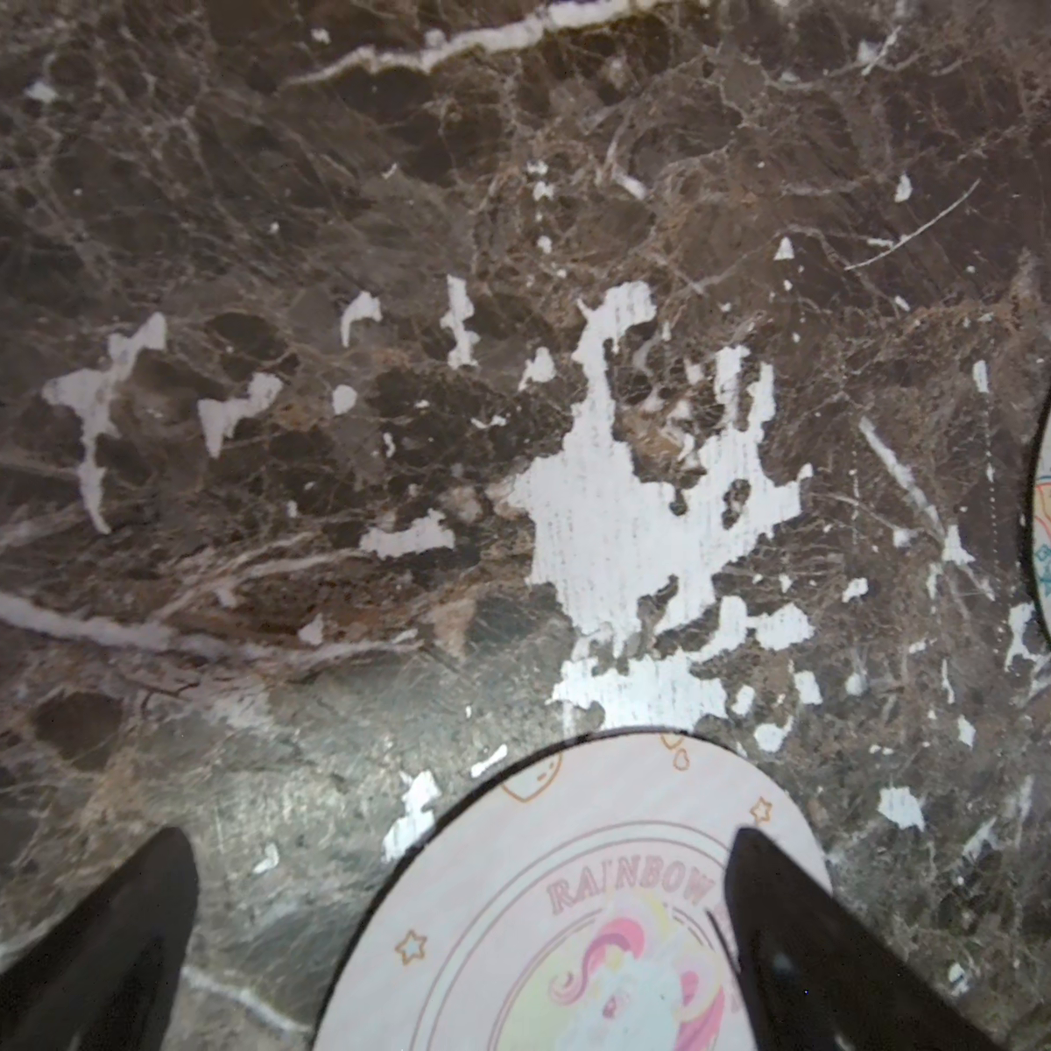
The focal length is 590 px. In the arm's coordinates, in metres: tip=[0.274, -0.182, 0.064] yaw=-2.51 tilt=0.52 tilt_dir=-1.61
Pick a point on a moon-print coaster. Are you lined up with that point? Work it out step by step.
Moon-print coaster: at (537, 939)
Where the gripper would land: (384, 723)
Offset right in the picture: about 0.044 m
Offset up in the picture: about -0.064 m
Picture right, in the arm's axes = (cos(yaw), sin(yaw)) = (cos(-2.51), sin(-2.51)) = (-0.807, -0.590)
Picture up, in the arm's axes = (-sin(yaw), cos(yaw)) = (0.590, -0.807)
Move = offset right * picture right + offset up * picture up = 0.044 * (-0.807, -0.590) + (-0.064) * (0.590, -0.807) = (-0.073, 0.026) m
Goal = tip + move = (0.274, -0.182) + (-0.073, 0.026) = (0.201, -0.156) m
Distance to move = sqrt((-0.073)^2 + 0.026^2) = 0.077 m
Lined up (within 0.02 m)? 0.077 >= 0.02, so no
